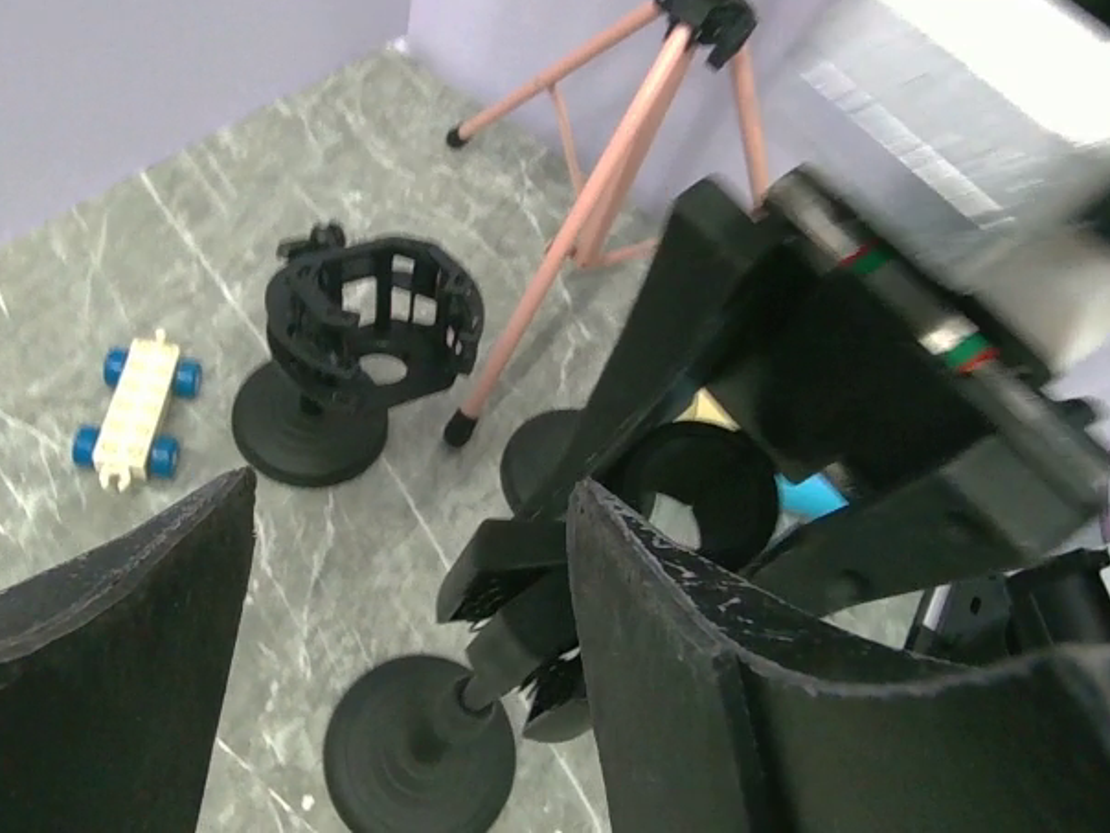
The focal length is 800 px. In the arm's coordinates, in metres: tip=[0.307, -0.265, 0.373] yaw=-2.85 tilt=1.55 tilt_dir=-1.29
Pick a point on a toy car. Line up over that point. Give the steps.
Toy car: pixel (122, 447)
Going straight down, the gripper lands at: (309, 826)
Gap right in the picture ≈ -0.142 m
Gap up in the picture ≈ 0.203 m
Picture right, in the arm's axes = (cos(yaw), sin(yaw)) = (cos(-2.85), sin(-2.85)) = (-0.958, -0.287)
Picture up, in the arm's axes = (-sin(yaw), cos(yaw)) = (0.287, -0.958)
Move = gap right * picture right + gap up * picture up = -0.142 * (-0.958, -0.287) + 0.203 * (0.287, -0.958) = (0.194, -0.154) m
Target = tip + move = (0.307, -0.265) + (0.194, -0.154) = (0.501, -0.419) m
Length of the move = sqrt(0.194^2 + (-0.154)^2) = 0.248 m
Lined up before the move (within 0.02 m)? 0.248 >= 0.02, so no
